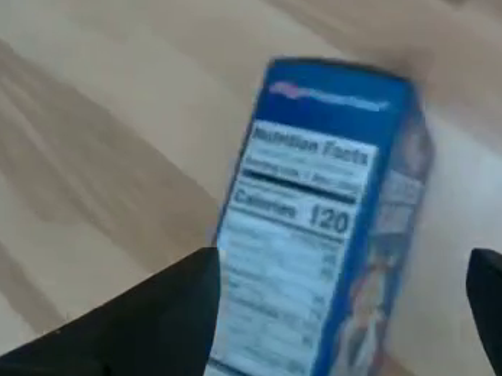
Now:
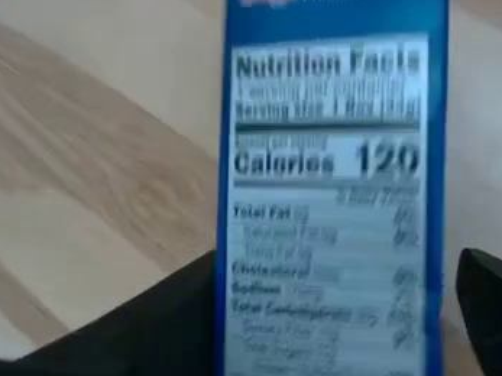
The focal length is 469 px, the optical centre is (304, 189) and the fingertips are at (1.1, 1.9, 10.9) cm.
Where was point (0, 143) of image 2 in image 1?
[45, 180]
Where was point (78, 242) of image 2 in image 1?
[103, 269]
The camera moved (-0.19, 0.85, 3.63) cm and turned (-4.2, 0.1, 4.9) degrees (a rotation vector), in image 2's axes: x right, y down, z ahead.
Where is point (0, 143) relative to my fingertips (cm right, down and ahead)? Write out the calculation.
In image 1: (45, 180)
Lens distortion: small
With the camera's turn undone = (45, 180) rotated by (4.2, -0.1, -4.9) degrees = (42, 168)
Disparity in x = 42 - 0 = 42 px
Pixels from centre = 42 - 304 = -262 px
Depth = (focal length · move right - pixels from centre · move ahead) / disparity = (469 · (-0.19) - (-262) · 3.63) / 42 = (-89.11 - (-951.06)) / 42 = 861.95 / 42 = 20.5 cm
Right of the camera ≈ -13.5 cm
Down from the camera ≈ -2.0 cm
From the fingertips = (right, down, depth) - fingertips = (-13.5, -2.0, 20.5) - (1.1, 1.9, 10.9) = (-14.6, -3.9, 9.6) cm
Between the fingers? no
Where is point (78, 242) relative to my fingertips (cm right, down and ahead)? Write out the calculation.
In image 1: (103, 269)
Lens distortion: small
With the camera's turn undone = (103, 269) rotated by (4.2, -0.1, -4.9) degrees = (110, 251)
Disparity in x = 110 - 78 = 32 px
Pixels from centre = 110 - 304 = -194 px
Depth = (focal length · move right - pixels from centre · move ahead) / disparity = (469 · (-0.19) - (-194) · 3.63) / 32 = (-89.11 - (-704.22)) / 32 = 615.11 / 32 = 19.2 cm
Right of the camera = (x - centre x) · depth / focal length = (78 - 304) · 19.2 / 469 = -9.3 cm
Down from the camera = (y - centre y) · depth / focal length = (242 - 189) · 19.2 / 469 = 2.2 cm
From the fingertips = (right, down, depth) - fingertips = (-9.3, 2.2, 19.2) - (1.1, 1.9, 10.9) = (-10.4, 0.3, 8.3) cm
Between the fingers? no
